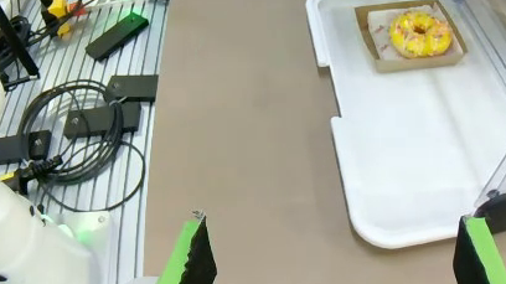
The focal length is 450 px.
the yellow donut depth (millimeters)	650
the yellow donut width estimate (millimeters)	93
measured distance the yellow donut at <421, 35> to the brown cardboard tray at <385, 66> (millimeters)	78
